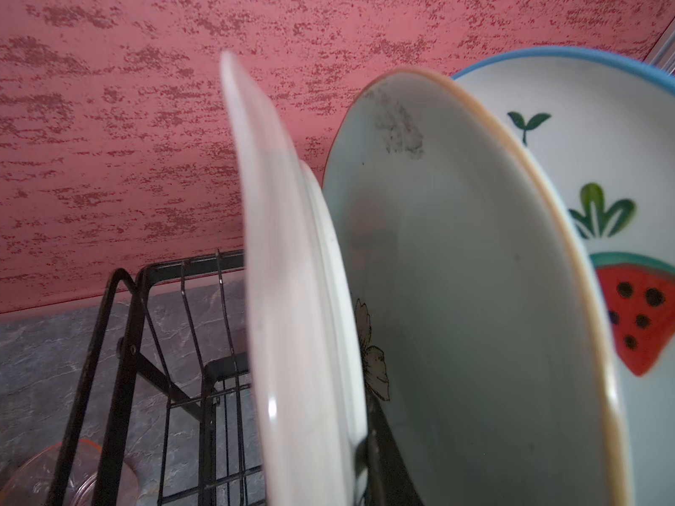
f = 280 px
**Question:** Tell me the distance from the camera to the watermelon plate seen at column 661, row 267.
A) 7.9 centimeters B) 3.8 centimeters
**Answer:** A

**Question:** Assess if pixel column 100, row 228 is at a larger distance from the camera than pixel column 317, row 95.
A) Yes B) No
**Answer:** A

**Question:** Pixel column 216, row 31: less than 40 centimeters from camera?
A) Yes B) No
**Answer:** A

